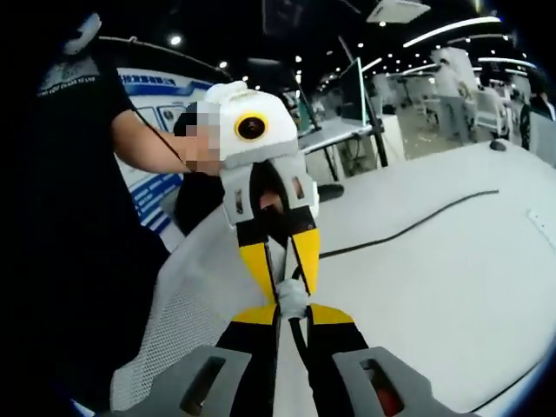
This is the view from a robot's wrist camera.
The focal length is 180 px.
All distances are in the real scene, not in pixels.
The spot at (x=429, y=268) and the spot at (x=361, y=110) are 0.49 m apart.
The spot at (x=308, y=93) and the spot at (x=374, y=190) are 4.41 m apart.
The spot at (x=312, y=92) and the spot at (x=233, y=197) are 4.71 m apart.
